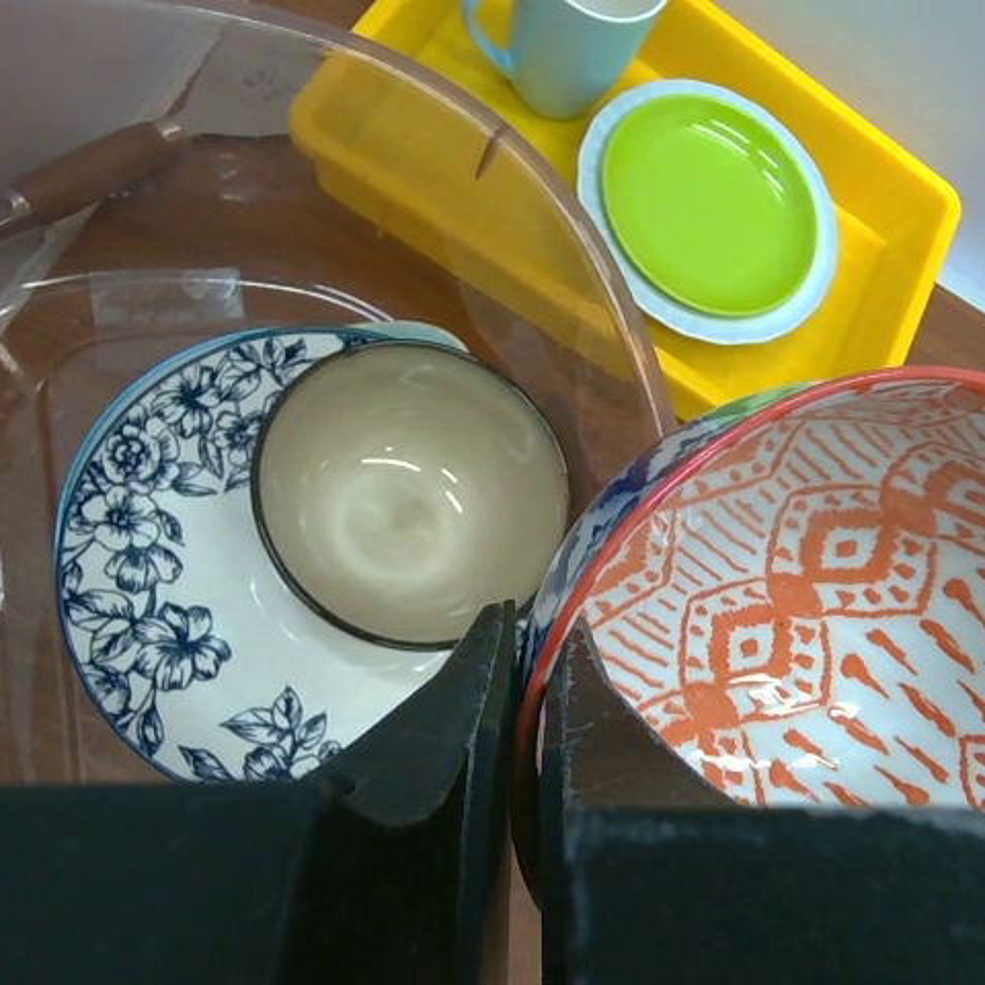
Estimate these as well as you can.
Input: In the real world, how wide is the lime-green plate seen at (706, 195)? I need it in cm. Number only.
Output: 15.1
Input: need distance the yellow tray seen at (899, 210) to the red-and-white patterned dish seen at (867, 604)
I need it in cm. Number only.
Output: 47.9
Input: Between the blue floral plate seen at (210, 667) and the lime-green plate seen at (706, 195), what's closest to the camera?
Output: blue floral plate
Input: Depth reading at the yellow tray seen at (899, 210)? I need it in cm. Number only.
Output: 56.0
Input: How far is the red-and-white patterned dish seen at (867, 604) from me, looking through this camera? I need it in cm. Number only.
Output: 17.0
